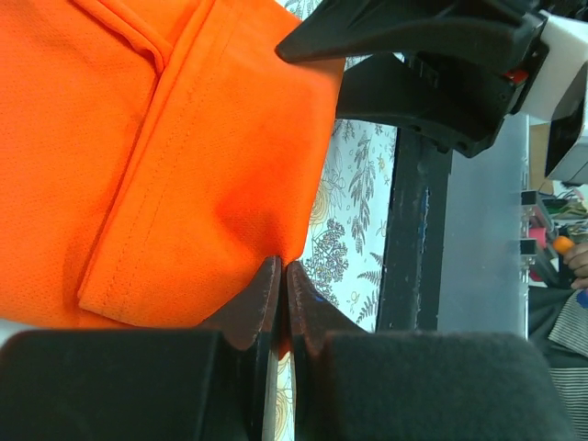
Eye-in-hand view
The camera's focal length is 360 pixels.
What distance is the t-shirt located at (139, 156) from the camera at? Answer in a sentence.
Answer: The camera is separated from the t-shirt located at (139, 156) by 6.2 inches.
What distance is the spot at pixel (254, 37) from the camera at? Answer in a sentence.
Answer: The camera is separated from the spot at pixel (254, 37) by 7.5 inches.
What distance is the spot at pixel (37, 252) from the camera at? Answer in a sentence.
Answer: The camera is separated from the spot at pixel (37, 252) by 5.3 inches.
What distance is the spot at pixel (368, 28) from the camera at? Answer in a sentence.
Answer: The camera is separated from the spot at pixel (368, 28) by 7.1 inches.
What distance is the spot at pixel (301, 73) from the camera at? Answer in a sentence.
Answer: The camera is separated from the spot at pixel (301, 73) by 7.6 inches.
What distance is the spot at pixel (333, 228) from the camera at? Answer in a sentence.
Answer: The camera is separated from the spot at pixel (333, 228) by 11.0 inches.
